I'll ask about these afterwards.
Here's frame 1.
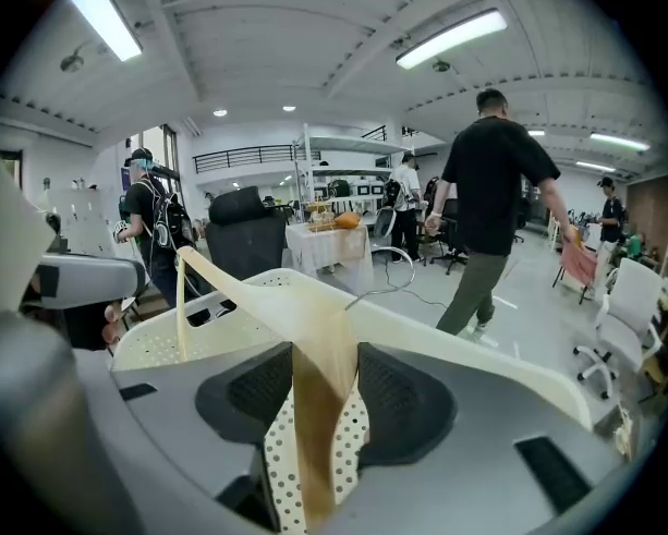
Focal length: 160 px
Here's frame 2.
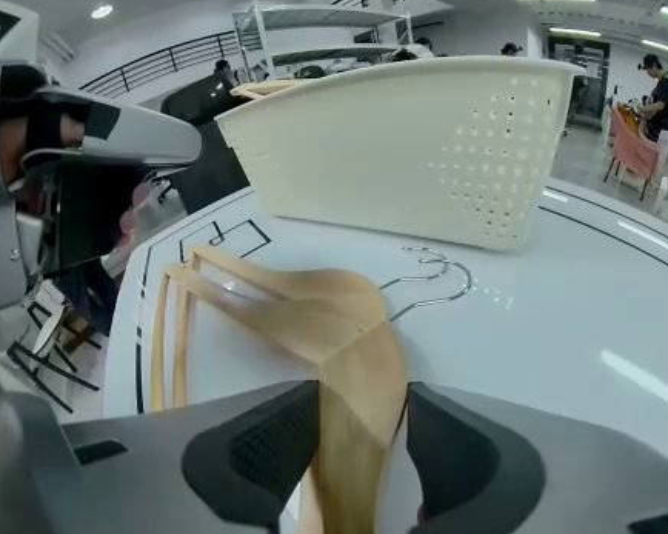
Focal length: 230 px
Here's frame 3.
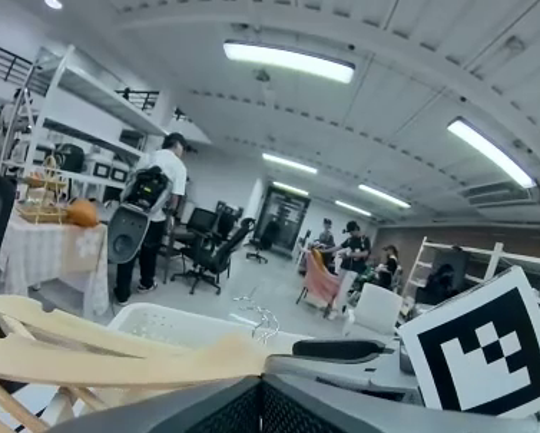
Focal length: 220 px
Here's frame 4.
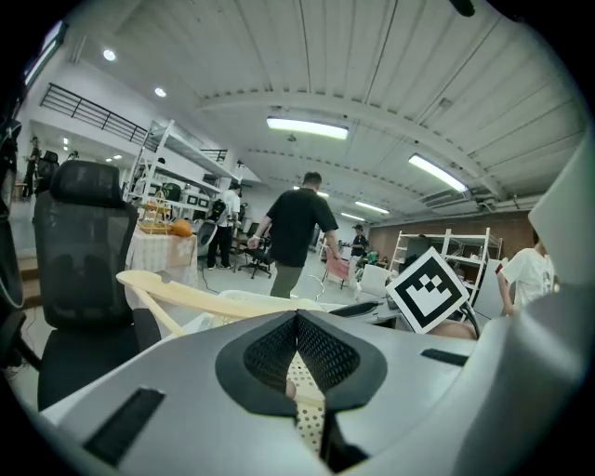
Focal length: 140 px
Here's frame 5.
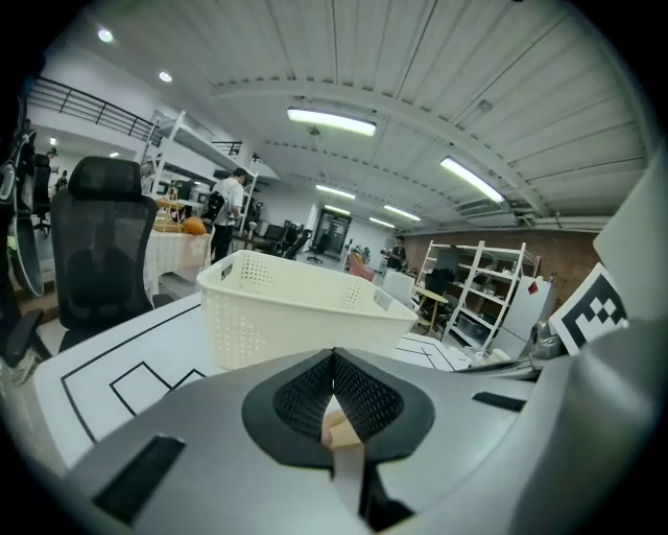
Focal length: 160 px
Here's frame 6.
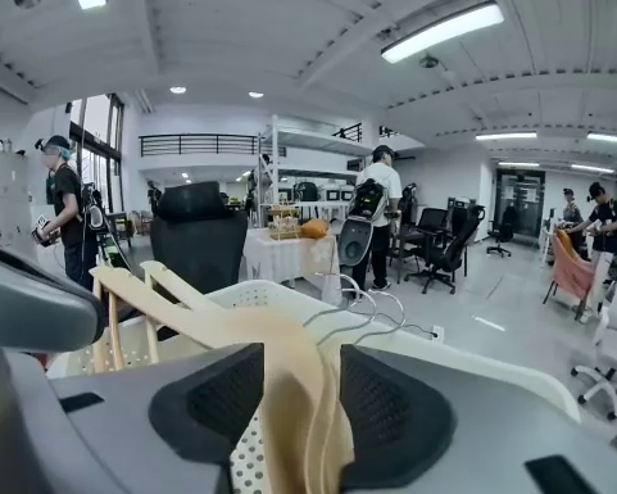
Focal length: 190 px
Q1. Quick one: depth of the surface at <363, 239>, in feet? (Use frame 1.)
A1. Its depth is about 4.8 feet.

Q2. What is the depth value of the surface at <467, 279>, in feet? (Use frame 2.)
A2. 0.5 feet, roughly.

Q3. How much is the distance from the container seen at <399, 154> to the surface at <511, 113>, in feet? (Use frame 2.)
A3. Approximately 0.3 feet.

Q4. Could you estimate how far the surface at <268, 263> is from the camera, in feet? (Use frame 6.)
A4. The depth is 4.3 feet.

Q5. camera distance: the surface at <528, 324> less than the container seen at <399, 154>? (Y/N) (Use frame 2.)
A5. Y

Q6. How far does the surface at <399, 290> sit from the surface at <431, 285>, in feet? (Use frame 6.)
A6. Best guess: 1.6 feet.

